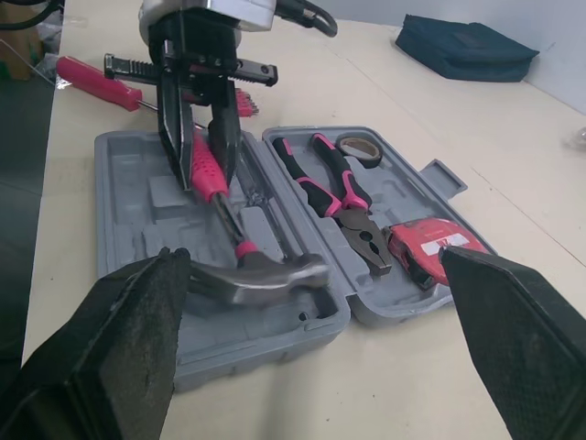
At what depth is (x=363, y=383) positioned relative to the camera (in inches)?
7.06

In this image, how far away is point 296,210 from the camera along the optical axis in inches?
9.42

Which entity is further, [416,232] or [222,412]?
[416,232]

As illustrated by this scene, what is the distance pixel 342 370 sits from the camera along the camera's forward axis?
0.182m

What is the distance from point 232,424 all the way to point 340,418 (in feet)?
0.162

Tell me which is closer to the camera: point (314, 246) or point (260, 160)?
point (314, 246)

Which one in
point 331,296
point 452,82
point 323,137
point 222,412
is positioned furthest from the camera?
point 452,82

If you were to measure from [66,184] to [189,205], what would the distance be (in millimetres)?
85

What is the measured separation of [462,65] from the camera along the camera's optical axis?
0.635 meters

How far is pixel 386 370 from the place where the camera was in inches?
7.30

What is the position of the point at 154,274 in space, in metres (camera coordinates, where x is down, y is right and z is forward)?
(0.011, -0.030, 0.077)

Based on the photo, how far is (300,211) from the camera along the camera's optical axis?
0.242 metres

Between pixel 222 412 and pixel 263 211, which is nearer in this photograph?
pixel 222 412

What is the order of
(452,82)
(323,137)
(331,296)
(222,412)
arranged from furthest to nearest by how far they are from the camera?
(452,82) > (323,137) > (331,296) > (222,412)

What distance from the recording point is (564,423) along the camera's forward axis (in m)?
0.058

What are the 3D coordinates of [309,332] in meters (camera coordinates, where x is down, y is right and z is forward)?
(0.053, 0.007, 0.172)

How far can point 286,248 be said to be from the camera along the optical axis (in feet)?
0.710

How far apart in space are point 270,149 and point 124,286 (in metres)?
0.234

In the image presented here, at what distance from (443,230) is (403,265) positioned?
0.039 meters

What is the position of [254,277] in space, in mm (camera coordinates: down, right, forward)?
(27, -19, 174)

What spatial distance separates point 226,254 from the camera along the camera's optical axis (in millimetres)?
211

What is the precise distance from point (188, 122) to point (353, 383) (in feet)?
0.580

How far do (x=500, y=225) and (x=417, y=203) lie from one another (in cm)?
8.1
